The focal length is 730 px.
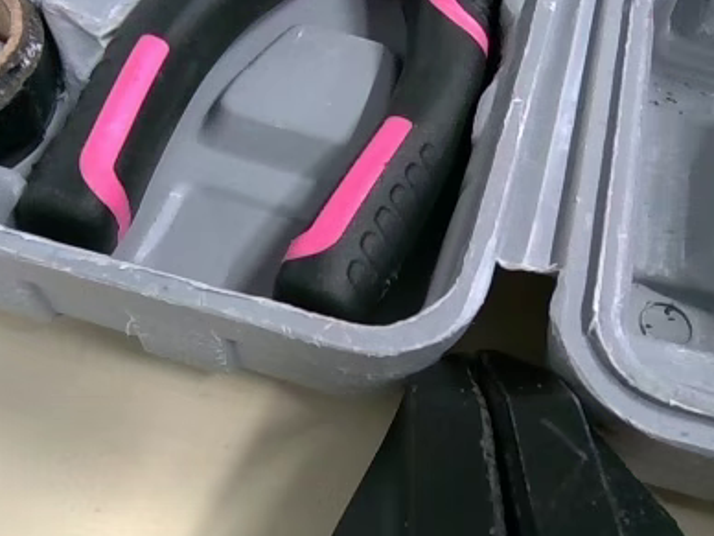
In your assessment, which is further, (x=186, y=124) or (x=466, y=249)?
(x=186, y=124)

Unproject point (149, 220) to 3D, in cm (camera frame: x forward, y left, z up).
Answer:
(10.3, 2.8, 0.6)

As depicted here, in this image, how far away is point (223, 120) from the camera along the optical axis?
110 millimetres

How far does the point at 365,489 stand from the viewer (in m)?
0.072

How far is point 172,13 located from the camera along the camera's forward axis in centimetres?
10.8

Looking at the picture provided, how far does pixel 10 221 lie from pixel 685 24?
0.115 m

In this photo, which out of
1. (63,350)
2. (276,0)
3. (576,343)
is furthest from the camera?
(276,0)

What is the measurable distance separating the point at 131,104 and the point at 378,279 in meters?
0.041

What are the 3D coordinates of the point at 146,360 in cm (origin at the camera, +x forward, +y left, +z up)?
(9.8, 2.8, -1.2)

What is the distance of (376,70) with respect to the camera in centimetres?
11.6

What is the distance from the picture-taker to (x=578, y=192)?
0.294ft

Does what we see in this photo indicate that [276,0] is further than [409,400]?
Yes

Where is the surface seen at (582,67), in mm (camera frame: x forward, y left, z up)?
(106, -33, 29)

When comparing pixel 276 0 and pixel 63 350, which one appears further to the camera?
pixel 276 0

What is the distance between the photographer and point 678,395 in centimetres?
7.5

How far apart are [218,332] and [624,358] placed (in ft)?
0.151

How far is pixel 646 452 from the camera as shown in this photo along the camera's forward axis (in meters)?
0.077

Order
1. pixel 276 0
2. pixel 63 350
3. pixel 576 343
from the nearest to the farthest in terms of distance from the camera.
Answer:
pixel 576 343 < pixel 63 350 < pixel 276 0

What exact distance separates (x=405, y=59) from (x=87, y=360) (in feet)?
0.207

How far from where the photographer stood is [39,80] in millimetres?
106

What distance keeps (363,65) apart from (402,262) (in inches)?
1.54

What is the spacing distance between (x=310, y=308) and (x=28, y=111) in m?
0.052

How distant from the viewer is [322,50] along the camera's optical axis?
0.118 meters
